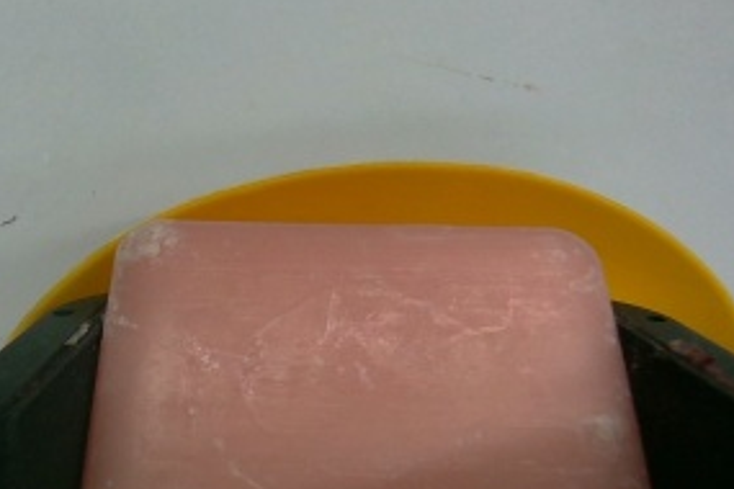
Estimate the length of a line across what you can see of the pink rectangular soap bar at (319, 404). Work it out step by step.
Actual size ≈ 7.3 cm
Endpoints: (97, 403), (632, 407)
Size in the image = √((632 − 97)² + (407 − 403)²) = 535 px
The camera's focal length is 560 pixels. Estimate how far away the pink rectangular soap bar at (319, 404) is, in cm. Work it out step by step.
Distance = focal length × actual size ÷ size in the image = 560 × 7.3 ÷ 535 = 7.6 cm
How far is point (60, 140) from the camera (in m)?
0.158
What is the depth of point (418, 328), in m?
0.078
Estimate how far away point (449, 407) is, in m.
0.075
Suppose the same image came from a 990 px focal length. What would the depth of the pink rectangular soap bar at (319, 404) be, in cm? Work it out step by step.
Distance = focal length × actual size ÷ size in the image = 990 × 7.3 ÷ 535 = 13.5 cm
